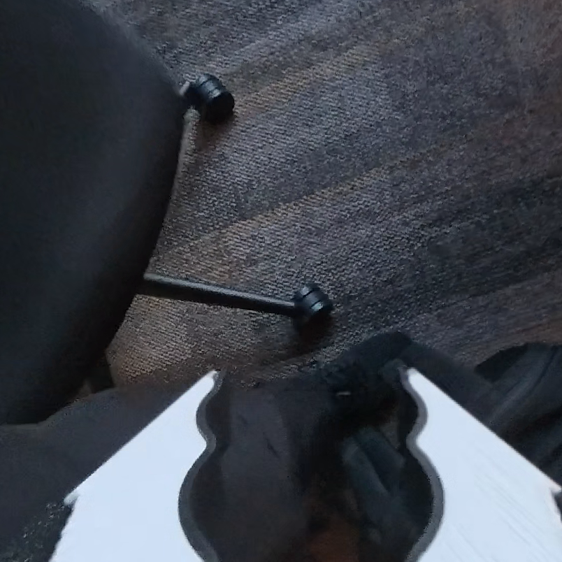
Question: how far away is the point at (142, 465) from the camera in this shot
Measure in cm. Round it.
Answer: Looks like 10 cm.

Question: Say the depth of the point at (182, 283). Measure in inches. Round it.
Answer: 34 in, roughly.

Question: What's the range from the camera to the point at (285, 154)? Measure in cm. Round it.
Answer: It's roughly 103 cm from the lens.

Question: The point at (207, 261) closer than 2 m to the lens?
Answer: yes

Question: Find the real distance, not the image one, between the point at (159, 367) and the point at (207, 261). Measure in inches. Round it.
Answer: Roughly 8 in.

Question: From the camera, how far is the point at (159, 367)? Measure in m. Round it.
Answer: 1.02 m, roughly.

